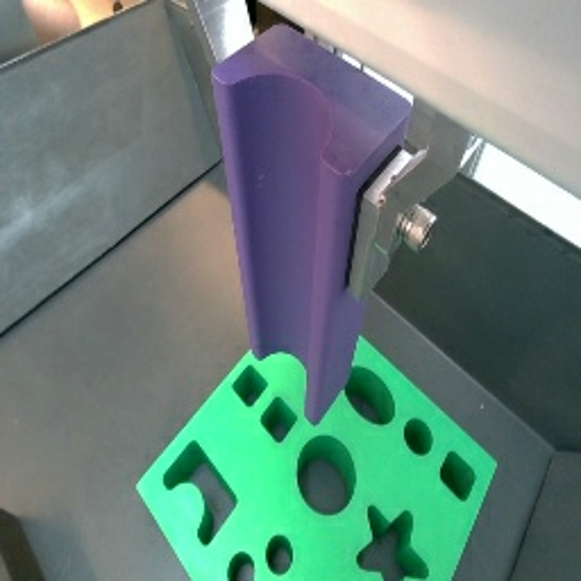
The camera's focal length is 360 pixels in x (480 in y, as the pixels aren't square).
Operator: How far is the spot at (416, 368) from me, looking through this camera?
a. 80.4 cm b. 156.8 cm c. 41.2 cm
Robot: c
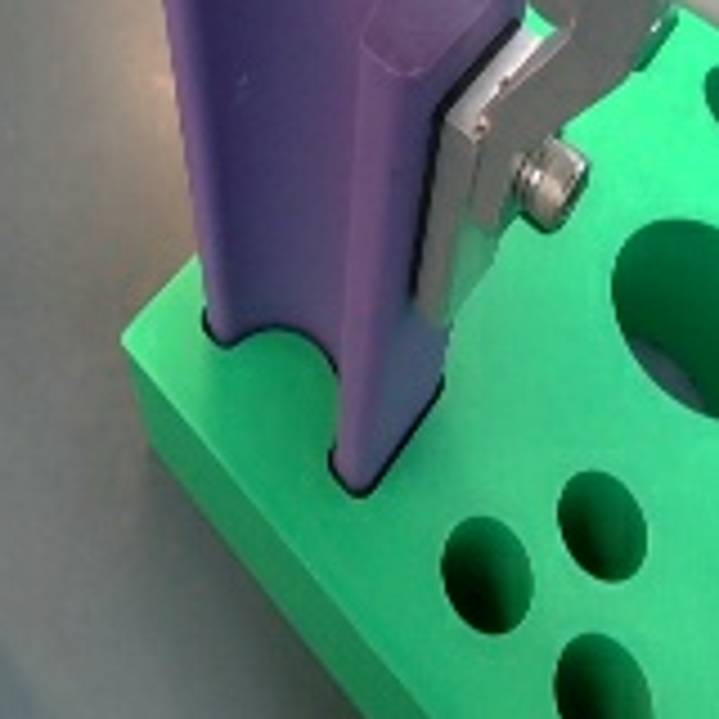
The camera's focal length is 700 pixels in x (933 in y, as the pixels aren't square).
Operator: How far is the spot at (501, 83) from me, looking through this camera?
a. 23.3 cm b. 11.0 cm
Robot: b
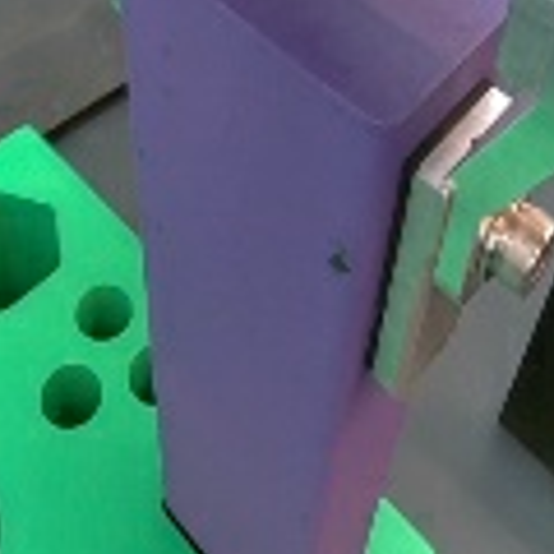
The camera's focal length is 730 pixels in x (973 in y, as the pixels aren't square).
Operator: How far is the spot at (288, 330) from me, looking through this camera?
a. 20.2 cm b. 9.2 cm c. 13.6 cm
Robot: c
